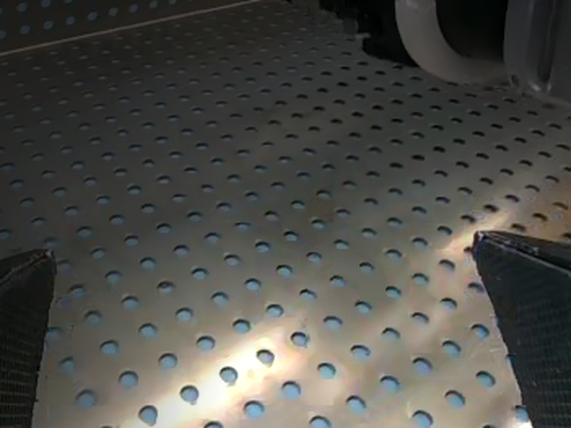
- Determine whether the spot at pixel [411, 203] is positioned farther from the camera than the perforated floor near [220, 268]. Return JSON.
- {"answer": true}
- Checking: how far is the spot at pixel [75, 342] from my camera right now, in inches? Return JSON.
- {"answer_in": 10.2}
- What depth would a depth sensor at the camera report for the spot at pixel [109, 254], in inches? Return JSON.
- {"answer_in": 11.7}
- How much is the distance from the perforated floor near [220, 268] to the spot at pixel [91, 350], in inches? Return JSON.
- {"answer_in": 2.8}
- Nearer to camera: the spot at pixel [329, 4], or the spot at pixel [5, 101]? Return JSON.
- {"answer": "spot at pixel [329, 4]"}
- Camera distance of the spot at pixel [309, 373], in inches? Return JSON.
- {"answer_in": 10.4}
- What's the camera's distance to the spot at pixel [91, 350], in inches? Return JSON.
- {"answer_in": 10.2}
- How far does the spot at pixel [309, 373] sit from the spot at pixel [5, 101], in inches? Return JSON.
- {"answer_in": 10.0}
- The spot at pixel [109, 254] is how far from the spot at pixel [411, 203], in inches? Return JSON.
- {"answer_in": 6.3}
